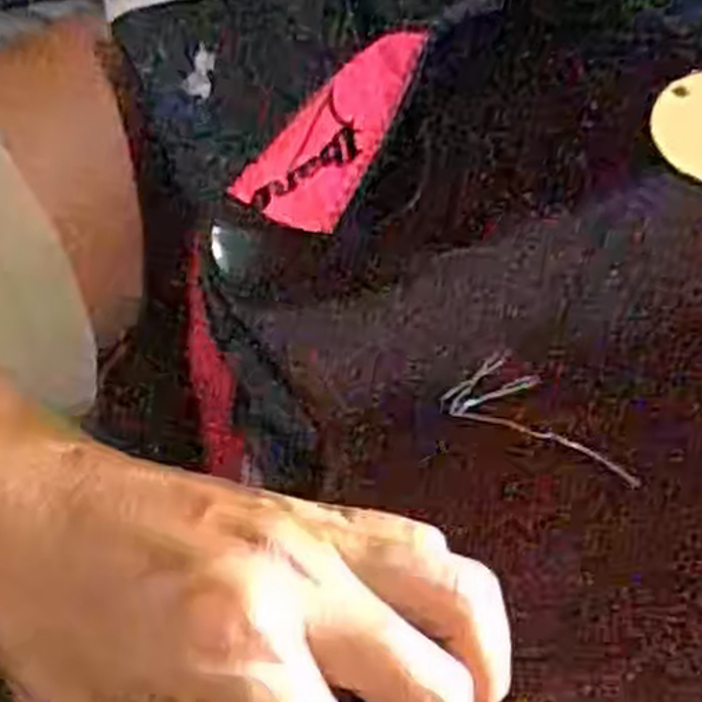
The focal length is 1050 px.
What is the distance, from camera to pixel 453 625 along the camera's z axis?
0.24 meters

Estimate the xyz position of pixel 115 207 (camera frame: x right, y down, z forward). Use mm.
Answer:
(-109, -65, 494)

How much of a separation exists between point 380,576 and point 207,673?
0.158 feet

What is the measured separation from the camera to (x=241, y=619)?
21.2cm

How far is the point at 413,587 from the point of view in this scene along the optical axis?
238 mm

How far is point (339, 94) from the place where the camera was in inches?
16.38

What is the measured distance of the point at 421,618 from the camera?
239mm

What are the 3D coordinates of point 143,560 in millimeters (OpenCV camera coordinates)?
(-46, 46, 228)

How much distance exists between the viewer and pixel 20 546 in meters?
0.24

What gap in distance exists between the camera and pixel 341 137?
419mm

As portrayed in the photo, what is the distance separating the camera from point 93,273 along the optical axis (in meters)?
0.51

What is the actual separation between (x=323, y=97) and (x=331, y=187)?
3.6 cm

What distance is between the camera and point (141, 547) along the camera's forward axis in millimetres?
229

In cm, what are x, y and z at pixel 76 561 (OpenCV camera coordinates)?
(-6.3, 4.8, 23.4)
